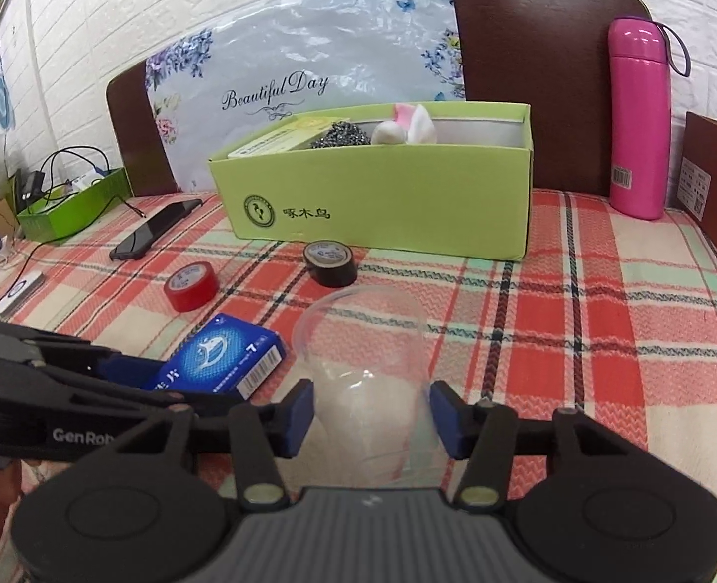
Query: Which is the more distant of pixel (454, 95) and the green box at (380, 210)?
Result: pixel (454, 95)
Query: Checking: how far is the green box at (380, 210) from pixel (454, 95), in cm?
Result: 18.4
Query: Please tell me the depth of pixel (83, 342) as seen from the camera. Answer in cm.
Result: 17.1
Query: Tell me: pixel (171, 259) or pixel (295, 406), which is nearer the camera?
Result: pixel (295, 406)
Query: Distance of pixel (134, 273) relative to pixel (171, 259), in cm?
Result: 5.1
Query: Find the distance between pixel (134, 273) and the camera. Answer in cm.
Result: 35.6
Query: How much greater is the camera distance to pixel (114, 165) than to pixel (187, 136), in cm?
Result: 14.1
